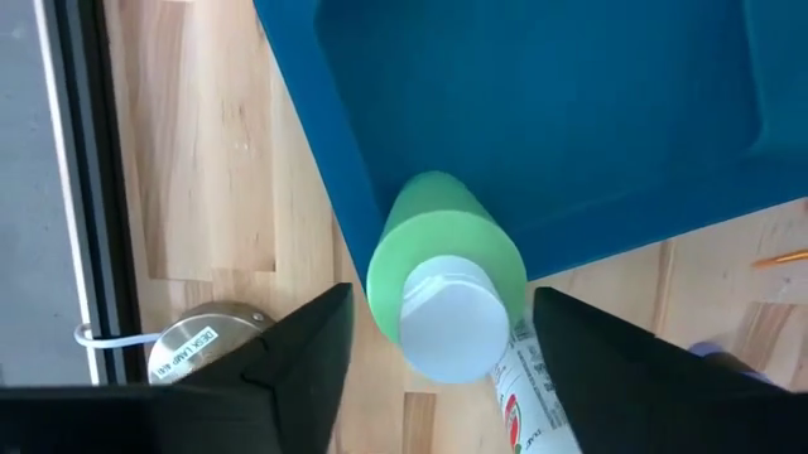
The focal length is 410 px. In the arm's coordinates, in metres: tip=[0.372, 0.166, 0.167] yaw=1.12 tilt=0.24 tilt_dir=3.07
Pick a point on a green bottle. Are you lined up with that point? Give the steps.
Green bottle: pixel (442, 254)
Where the gripper would land: (445, 301)
Gap right in the image ≈ -0.001 m
Gap up in the image ≈ 0.011 m
Image right, in the arm's axes = (cos(yaw), sin(yaw)) = (cos(1.12), sin(1.12)) = (0.436, 0.900)
Image up, in the arm's axes = (-sin(yaw), cos(yaw)) = (-0.900, 0.436)
Move = gap right × image right + gap up × image up = -0.001 × (0.436, 0.900) + 0.011 × (-0.900, 0.436) = (-0.010, 0.004) m
Goal = tip + move = (0.372, 0.166) + (-0.010, 0.004) = (0.362, 0.170) m
Distance to move = √((-0.010)² + 0.004²) = 0.011 m
Lined up (within 0.02 m)? 0.011 < 0.02, so yes
